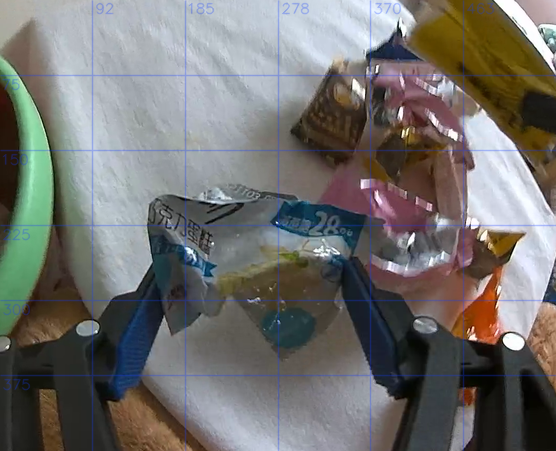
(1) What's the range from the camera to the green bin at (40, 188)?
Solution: 5.5 in
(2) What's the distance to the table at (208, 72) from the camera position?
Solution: 9.1 in
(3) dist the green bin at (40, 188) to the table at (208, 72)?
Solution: 6.2 in
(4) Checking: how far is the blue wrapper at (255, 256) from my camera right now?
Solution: 4.1 in
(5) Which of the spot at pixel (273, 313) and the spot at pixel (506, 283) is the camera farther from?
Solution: the spot at pixel (506, 283)
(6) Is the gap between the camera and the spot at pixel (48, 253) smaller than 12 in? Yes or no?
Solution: yes
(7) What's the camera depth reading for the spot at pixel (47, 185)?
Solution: 5.8 in
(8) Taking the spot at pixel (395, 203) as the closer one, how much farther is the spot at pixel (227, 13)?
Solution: 2.8 in
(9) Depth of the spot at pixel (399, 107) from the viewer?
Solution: 9.3 in
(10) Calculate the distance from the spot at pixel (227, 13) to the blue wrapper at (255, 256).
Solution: 10.8 in
